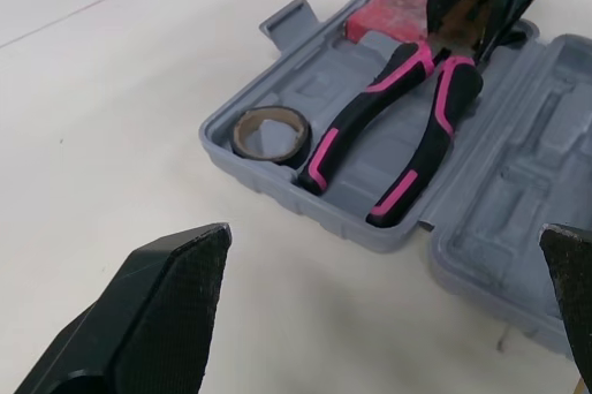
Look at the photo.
Q1. how wide is the black tape roll seen at (248, 124), more than 7 cm? Return a boolean.
A1. False

